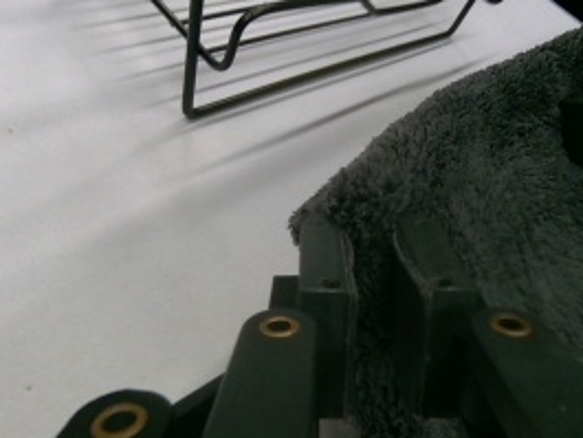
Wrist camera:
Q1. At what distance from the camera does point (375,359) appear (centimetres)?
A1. 9 cm

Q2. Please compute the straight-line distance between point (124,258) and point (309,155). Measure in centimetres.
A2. 9 cm

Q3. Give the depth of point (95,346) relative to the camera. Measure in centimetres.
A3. 14 cm

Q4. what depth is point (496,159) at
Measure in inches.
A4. 6 in

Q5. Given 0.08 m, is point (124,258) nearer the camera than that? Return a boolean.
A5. false

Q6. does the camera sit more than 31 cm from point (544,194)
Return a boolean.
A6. false

